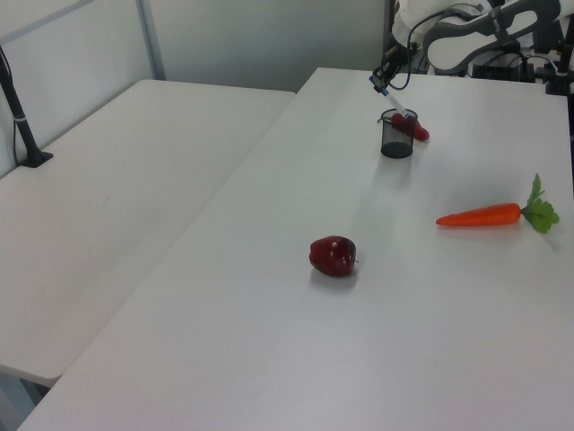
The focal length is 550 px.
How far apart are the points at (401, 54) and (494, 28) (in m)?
0.266
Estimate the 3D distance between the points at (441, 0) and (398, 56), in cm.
17.3
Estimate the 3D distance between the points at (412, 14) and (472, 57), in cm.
17.2
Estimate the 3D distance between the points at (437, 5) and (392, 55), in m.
0.168
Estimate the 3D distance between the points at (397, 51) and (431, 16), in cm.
12.4
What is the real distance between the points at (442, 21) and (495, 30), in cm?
11.7
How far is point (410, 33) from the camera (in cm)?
115.9
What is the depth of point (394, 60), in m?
1.241
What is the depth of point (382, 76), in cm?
126.4
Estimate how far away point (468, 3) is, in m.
1.073
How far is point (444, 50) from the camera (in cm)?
104.5
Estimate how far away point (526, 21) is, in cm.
95.3
